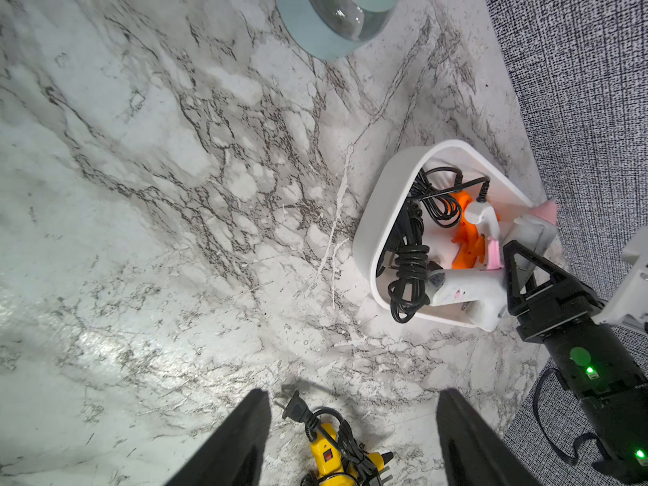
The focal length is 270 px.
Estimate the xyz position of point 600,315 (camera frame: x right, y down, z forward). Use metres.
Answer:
(0.238, 0.058, 0.211)

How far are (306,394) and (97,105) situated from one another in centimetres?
31.2

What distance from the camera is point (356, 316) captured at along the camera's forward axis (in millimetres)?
330

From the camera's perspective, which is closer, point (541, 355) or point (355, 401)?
point (355, 401)

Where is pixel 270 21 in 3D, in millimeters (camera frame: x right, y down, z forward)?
(-41, -163, 222)

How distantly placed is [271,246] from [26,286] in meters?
0.164

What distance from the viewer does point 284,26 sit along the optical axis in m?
0.226

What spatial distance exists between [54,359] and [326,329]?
223 millimetres

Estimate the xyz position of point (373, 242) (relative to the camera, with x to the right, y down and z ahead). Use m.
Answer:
(0.047, 0.000, 0.252)

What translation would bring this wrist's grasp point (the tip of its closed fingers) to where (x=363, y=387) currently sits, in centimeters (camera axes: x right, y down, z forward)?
(4.6, 13.2, 27.0)

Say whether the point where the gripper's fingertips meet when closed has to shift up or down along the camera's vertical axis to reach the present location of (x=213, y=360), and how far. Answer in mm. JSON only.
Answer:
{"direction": "down", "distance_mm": 52}

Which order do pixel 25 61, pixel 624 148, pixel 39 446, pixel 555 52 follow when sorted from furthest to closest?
pixel 624 148
pixel 555 52
pixel 39 446
pixel 25 61

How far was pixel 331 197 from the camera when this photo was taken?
0.916 ft

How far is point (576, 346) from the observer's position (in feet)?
0.699

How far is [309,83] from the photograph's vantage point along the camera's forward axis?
24.5 centimetres

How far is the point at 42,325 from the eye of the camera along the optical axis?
0.209 m

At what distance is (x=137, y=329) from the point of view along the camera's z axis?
23.4cm

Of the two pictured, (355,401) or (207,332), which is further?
(355,401)

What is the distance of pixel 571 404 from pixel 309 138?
81.6cm

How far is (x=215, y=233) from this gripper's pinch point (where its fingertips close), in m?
0.188

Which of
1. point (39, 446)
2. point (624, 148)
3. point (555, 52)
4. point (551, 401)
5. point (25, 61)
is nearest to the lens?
point (25, 61)

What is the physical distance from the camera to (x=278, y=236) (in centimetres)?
26.5

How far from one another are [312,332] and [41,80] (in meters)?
0.273

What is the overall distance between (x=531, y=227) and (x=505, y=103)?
0.187 meters

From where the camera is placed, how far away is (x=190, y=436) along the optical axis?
0.274m

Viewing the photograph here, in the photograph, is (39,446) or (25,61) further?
(39,446)

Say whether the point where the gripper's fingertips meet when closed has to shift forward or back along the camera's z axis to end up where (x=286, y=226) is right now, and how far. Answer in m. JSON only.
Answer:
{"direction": "forward", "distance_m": 0.172}
